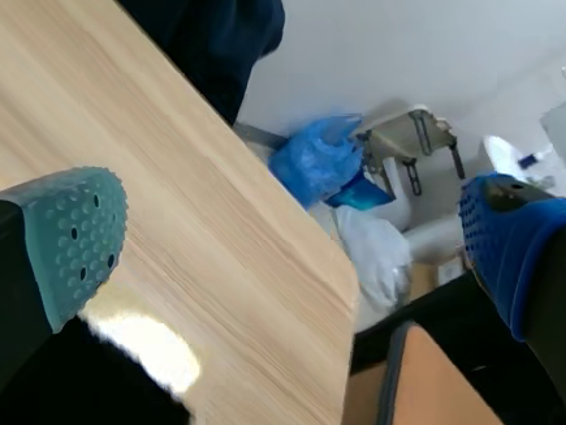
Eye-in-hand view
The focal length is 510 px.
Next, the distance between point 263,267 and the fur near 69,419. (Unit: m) The Euclidean distance from point 263,267 to the fur near 69,419 measures 0.237 m.
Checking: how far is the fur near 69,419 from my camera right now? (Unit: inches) The fur near 69,419 sits 12.5 in from the camera.
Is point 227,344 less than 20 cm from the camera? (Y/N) N
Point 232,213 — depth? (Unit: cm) The estimated depth of point 232,213 from the camera is 52.1 cm.
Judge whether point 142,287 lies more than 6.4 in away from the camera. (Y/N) Y
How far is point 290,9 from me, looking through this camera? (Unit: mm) The z-distance from the camera to point 290,9 is 1467 mm.
